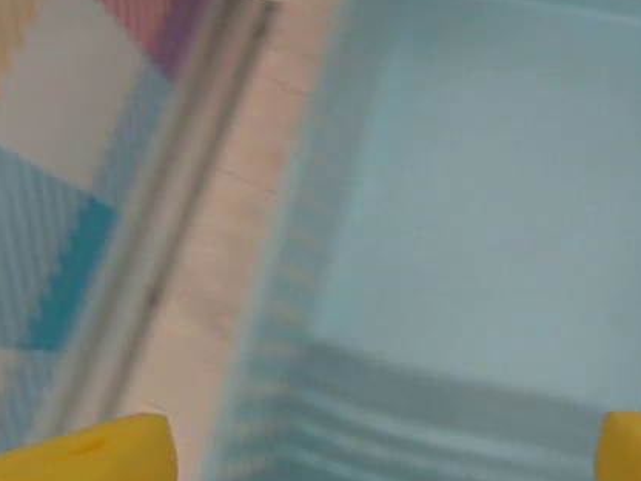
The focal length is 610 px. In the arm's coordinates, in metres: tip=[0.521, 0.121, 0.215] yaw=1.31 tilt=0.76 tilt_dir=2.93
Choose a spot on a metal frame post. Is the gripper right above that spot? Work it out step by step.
Metal frame post: pixel (187, 154)
Going straight down, the gripper lands at: (404, 420)
Error right in the image ≈ -0.123 m
Error up in the image ≈ 0.146 m
Image right, in the arm's axes = (cos(yaw), sin(yaw)) = (cos(1.31), sin(1.31)) = (0.258, 0.966)
Image up, in the arm's axes = (-sin(yaw), cos(yaw)) = (-0.966, 0.258)
Move = error right × image right + error up × image up = -0.123 × (0.258, 0.966) + 0.146 × (-0.966, 0.258) = (-0.173, -0.081) m
New position = tip + move = (0.521, 0.121) + (-0.173, -0.081) = (0.348, 0.040) m
Distance to move = √((-0.173)² + (-0.081)²) = 0.191 m
Lined up (within 0.02 m)? 0.191 ≥ 0.02, so no
